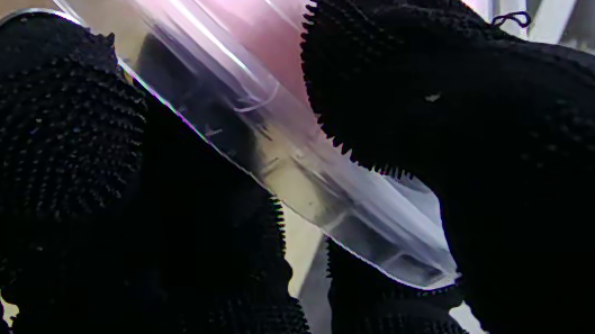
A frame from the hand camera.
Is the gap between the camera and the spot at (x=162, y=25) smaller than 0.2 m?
yes
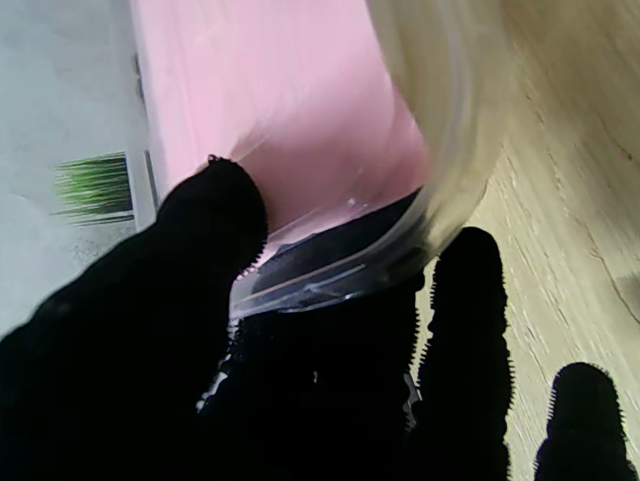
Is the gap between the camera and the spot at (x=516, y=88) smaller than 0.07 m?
no
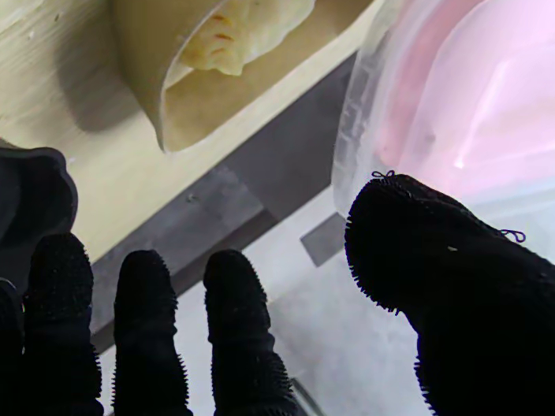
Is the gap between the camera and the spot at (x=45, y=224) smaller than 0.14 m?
no
